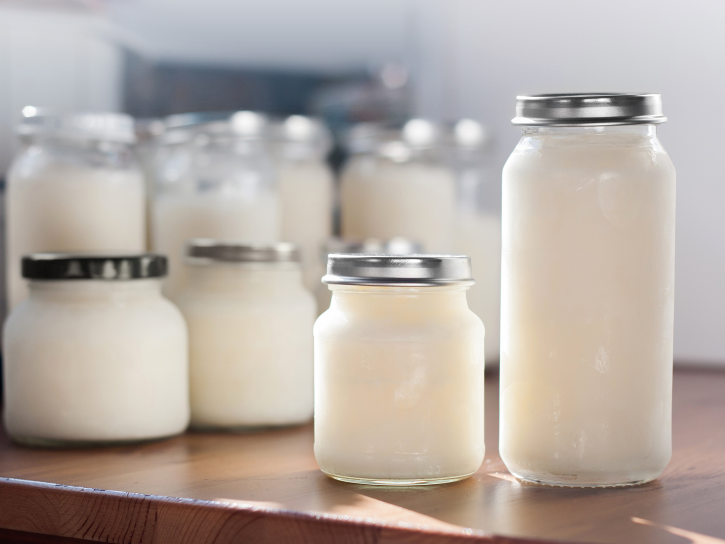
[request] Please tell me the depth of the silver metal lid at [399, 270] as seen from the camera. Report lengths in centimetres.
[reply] 55.7 centimetres
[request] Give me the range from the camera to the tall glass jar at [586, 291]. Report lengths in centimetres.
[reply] 54.8 centimetres
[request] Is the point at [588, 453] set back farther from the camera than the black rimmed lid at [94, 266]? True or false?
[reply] false
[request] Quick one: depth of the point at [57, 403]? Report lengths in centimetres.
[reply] 64.0 centimetres
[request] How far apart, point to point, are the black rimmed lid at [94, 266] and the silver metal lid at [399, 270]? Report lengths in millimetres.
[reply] 178 millimetres
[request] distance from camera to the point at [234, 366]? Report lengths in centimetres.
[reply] 68.3 centimetres
